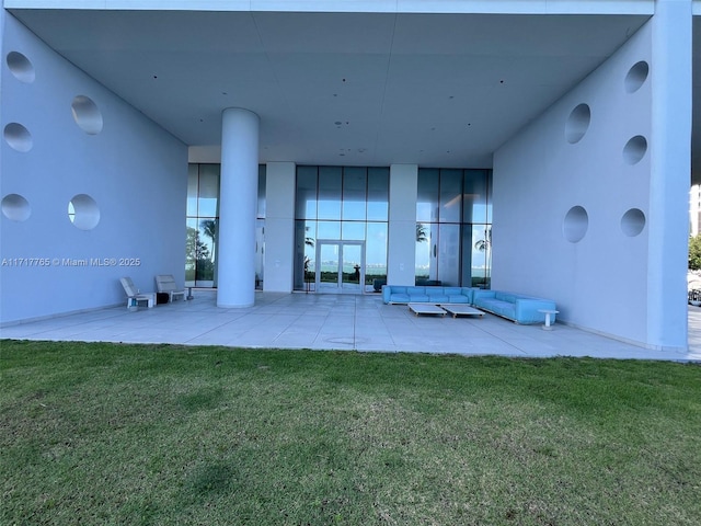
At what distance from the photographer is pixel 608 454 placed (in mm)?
3146

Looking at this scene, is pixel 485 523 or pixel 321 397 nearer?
pixel 485 523

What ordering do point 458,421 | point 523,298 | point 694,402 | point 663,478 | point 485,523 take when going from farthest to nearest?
point 523,298
point 694,402
point 458,421
point 663,478
point 485,523

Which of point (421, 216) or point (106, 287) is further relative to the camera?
point (421, 216)

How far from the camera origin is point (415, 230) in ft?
61.2

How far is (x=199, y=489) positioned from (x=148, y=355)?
156 inches

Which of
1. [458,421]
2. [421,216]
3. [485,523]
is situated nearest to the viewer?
[485,523]

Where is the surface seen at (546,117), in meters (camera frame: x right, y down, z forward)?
(6.13, -4.55, 11.85)

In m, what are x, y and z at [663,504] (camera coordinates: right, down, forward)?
(2.07, 1.60, 2.50)

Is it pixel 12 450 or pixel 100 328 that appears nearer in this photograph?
pixel 12 450

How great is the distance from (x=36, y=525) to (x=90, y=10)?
9.56 m

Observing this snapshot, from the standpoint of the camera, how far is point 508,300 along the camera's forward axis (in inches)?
459

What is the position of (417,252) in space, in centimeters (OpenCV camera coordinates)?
(344, -53, 1933)

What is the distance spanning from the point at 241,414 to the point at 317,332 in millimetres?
4406

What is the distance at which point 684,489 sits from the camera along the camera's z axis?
2686mm

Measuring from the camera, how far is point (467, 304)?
1377 cm

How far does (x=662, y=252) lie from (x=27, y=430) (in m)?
9.63

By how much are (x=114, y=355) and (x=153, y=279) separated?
27.8ft

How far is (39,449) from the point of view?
3.00m

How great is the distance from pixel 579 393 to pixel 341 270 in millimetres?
15317

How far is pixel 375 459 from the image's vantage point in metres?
2.98

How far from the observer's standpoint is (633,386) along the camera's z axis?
4.91 metres

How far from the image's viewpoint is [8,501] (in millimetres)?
2369
